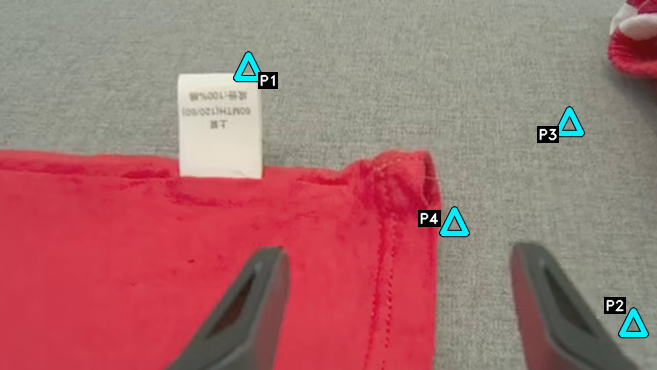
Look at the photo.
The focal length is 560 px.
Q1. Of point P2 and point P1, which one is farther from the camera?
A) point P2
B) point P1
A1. B

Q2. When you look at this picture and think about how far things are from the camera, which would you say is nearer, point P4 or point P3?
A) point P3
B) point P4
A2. B

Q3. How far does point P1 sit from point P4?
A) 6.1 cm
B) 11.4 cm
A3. B

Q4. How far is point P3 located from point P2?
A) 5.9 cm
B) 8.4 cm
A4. B

